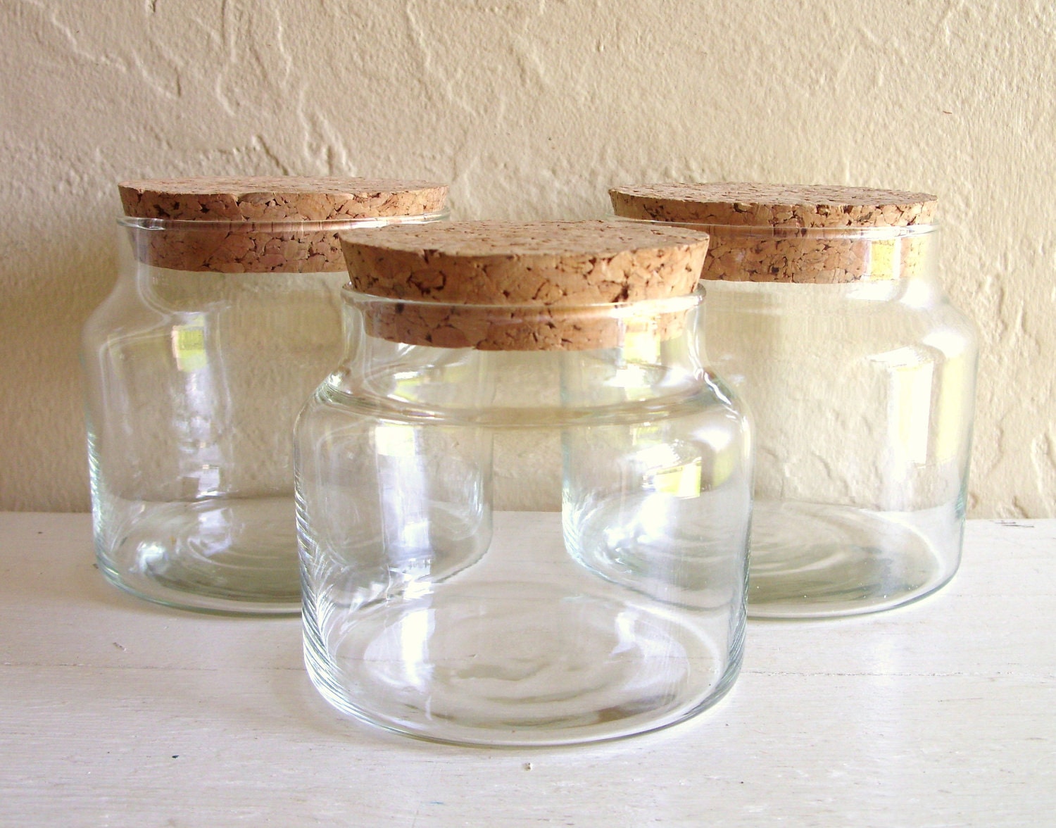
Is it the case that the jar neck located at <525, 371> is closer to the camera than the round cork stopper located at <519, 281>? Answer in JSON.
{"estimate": false}
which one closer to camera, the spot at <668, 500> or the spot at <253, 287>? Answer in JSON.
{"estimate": "spot at <668, 500>"}
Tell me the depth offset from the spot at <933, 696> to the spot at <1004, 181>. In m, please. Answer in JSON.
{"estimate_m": 0.112}
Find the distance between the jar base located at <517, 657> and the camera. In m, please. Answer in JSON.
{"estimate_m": 0.456}
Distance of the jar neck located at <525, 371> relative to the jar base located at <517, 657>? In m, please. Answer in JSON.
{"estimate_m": 0.083}
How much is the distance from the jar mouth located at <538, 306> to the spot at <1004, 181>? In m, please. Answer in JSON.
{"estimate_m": 0.237}
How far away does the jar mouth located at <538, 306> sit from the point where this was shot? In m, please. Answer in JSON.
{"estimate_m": 0.404}
